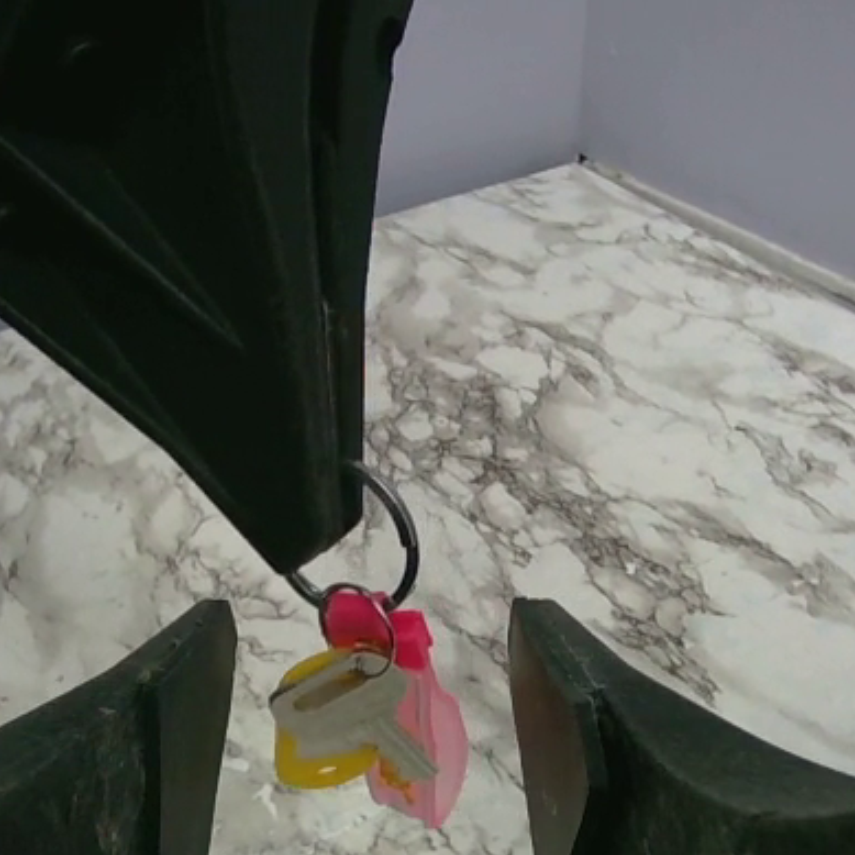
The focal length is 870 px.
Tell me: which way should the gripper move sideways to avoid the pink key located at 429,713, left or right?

left

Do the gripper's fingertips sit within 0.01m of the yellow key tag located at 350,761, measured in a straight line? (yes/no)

no

